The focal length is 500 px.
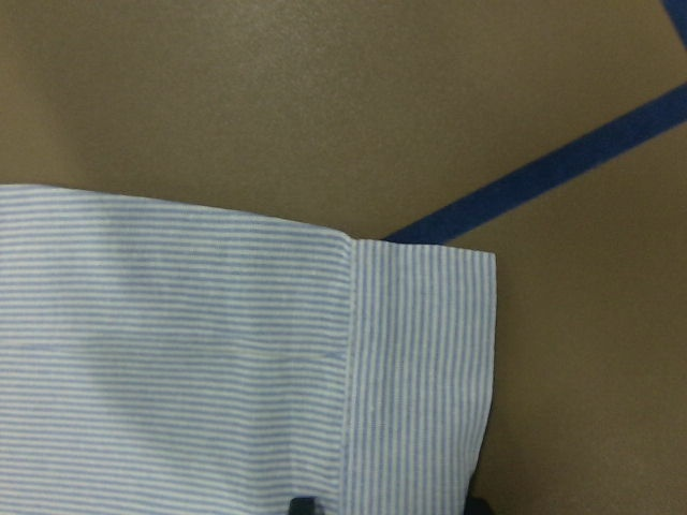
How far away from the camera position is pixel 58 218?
0.163 m

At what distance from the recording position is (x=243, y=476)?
15.6 cm

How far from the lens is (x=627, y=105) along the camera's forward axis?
14.8cm

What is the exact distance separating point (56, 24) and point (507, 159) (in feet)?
0.503

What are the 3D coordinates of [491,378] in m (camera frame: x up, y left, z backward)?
(-0.037, -0.045, -0.152)

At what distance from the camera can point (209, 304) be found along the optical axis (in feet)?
0.522

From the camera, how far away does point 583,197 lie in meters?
0.151

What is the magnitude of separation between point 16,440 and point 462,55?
193 millimetres

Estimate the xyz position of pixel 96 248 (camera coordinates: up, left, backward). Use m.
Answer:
(0.002, 0.081, -0.161)

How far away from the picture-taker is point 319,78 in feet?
0.514

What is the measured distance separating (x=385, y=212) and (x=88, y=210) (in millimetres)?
97

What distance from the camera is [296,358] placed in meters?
0.155

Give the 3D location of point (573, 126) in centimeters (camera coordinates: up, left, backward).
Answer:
(3.9, -6.9, -15.0)

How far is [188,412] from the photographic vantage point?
0.526ft

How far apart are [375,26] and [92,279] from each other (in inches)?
4.78

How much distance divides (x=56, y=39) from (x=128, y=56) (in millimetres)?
26

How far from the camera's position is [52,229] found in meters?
0.164
